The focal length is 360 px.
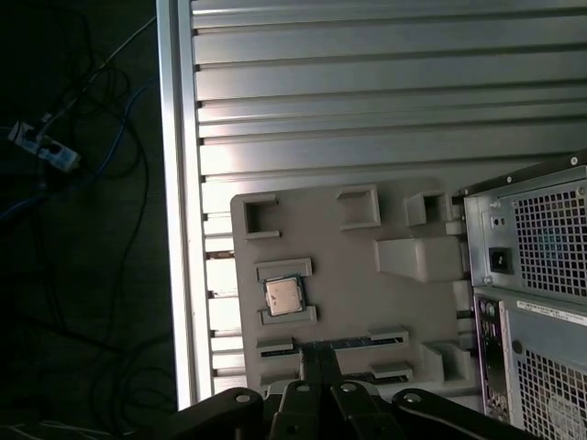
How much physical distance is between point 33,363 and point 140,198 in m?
0.64

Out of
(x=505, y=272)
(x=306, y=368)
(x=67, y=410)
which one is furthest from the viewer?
(x=67, y=410)

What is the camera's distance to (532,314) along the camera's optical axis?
279 millimetres

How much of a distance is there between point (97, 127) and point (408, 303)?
1.22m

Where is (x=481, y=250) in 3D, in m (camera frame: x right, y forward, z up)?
(0.191, 0.367, -0.026)

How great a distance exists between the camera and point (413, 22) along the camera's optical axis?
1.275 feet

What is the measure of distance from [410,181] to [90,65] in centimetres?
126.6

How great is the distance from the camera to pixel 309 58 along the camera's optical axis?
1.263 ft

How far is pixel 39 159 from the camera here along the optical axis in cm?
116.1

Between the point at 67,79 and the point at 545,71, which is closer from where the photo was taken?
the point at 545,71

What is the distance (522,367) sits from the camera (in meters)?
0.30

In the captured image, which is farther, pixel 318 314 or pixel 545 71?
pixel 545 71

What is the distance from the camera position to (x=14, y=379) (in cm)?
117.2

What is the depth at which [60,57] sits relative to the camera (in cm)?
121.1

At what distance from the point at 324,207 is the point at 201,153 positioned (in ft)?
0.46

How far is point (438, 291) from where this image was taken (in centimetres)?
37.0

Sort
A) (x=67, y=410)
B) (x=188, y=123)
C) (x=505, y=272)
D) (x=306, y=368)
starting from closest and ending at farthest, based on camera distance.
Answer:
(x=306, y=368) < (x=505, y=272) < (x=188, y=123) < (x=67, y=410)

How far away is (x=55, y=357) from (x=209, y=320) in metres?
1.11

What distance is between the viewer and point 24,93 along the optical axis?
120.3 cm

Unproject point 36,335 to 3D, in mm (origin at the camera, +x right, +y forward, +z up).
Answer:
(-846, 1177, -362)

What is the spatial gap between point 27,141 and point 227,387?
1200 mm

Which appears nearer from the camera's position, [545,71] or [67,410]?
[545,71]

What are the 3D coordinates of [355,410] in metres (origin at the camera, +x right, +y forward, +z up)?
(0.017, 0.098, -0.051)
